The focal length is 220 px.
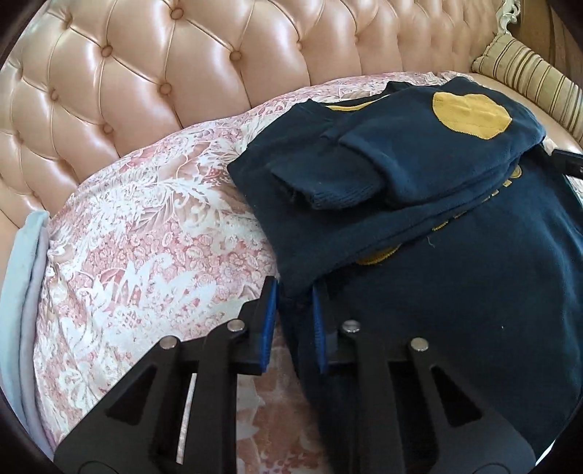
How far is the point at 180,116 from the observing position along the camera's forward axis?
0.32 metres

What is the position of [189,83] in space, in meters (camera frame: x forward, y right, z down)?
(0.288, -0.175, -0.252)

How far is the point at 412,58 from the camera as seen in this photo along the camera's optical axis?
0.40 m

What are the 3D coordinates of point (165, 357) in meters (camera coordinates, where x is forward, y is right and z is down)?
(0.062, -0.046, 0.045)

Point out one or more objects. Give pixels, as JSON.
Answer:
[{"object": "navy sweater", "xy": [455, 255]}, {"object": "floral cover", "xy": [145, 237]}]

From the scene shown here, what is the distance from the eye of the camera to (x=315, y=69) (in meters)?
0.39

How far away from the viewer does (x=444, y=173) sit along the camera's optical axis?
0.13m

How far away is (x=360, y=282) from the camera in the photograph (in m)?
0.13

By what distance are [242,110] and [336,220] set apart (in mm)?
345

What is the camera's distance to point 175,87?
27.9cm

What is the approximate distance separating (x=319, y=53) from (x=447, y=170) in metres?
0.42

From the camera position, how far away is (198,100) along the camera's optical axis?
1.045ft

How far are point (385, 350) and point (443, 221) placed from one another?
0.372 feet

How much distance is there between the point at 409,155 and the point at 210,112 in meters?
0.35

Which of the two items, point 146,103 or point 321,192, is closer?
point 321,192

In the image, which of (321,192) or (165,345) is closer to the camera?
(165,345)

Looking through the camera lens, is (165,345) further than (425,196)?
No

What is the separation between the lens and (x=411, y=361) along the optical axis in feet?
0.20
